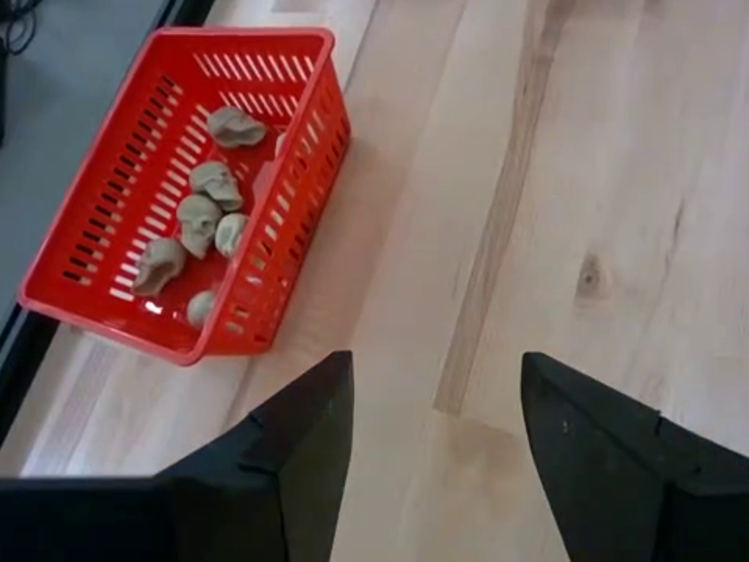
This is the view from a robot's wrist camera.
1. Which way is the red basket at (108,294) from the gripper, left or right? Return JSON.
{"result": "left"}
